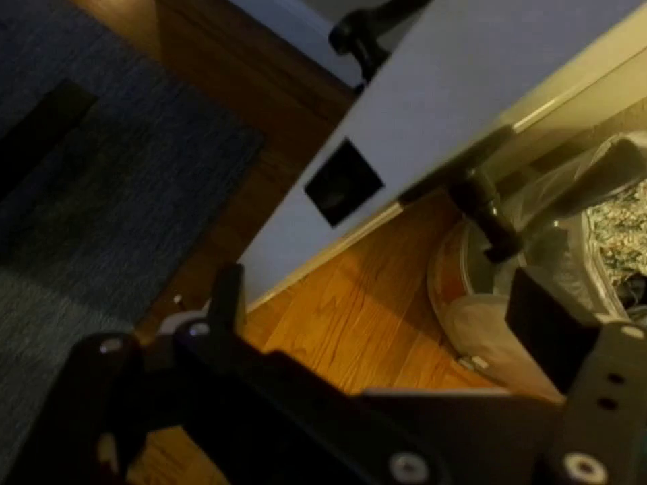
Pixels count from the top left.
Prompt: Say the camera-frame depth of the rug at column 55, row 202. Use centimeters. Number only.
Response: 102

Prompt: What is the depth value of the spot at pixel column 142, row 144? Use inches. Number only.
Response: 44

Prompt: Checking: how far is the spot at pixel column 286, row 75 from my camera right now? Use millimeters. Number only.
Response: 1321

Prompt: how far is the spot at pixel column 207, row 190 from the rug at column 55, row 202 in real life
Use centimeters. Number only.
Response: 33

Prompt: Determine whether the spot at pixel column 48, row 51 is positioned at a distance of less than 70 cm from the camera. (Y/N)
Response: N

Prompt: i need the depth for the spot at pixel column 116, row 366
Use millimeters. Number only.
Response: 99

